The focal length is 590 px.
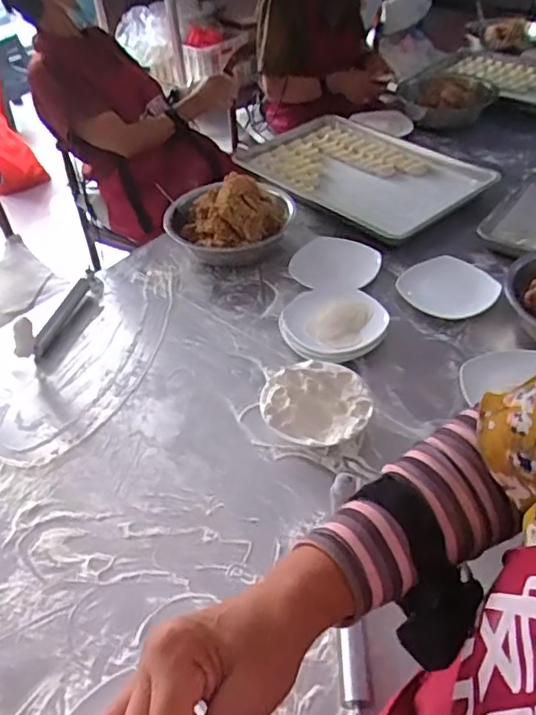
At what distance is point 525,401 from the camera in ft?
1.28

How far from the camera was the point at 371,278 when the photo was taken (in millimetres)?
1215

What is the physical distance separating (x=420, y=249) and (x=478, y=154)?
0.47m

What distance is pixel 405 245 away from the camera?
4.275 feet

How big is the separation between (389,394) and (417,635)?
65.8 centimetres

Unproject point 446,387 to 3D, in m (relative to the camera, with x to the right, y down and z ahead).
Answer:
(0.310, 0.053, 1.028)

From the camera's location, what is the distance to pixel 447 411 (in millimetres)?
989

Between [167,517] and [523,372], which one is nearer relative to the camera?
[167,517]

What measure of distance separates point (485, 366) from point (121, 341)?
26.92 inches

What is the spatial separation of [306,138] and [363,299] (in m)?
0.77

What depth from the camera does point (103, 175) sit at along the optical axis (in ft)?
5.55

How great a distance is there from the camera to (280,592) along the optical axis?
33.0cm

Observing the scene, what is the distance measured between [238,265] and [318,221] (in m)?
0.24

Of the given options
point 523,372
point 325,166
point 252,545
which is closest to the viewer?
point 252,545

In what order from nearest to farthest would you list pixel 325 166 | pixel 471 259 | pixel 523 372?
pixel 523 372, pixel 471 259, pixel 325 166

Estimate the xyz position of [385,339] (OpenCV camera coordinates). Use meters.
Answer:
(0.214, -0.033, 1.077)

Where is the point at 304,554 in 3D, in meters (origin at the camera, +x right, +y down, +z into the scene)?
(0.022, 0.118, 0.352)

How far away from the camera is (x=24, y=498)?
902 millimetres

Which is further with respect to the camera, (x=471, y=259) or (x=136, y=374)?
(x=471, y=259)

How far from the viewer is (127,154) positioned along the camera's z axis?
1607 mm

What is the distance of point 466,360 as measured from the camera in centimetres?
107.1

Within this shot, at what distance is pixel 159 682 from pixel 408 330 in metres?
0.93
